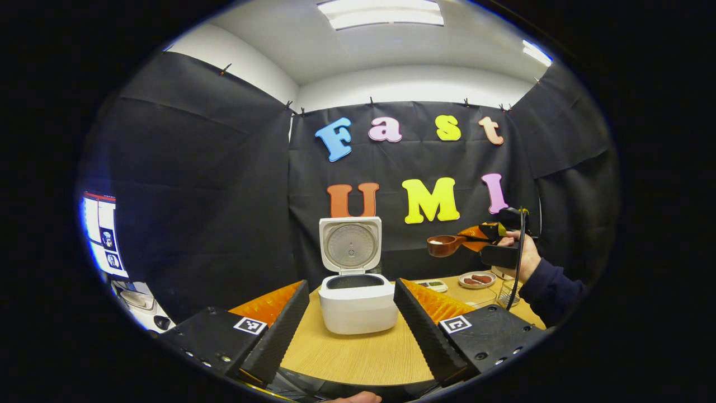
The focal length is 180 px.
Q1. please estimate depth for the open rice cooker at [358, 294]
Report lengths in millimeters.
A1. 374 mm

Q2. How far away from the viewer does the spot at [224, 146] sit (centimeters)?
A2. 64 cm

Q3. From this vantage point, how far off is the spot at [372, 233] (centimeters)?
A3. 62 cm

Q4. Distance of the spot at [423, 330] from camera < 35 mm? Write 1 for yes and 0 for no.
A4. 0

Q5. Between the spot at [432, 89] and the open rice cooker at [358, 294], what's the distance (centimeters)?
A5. 174 cm

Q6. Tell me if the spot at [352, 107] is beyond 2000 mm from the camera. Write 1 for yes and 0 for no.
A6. 0

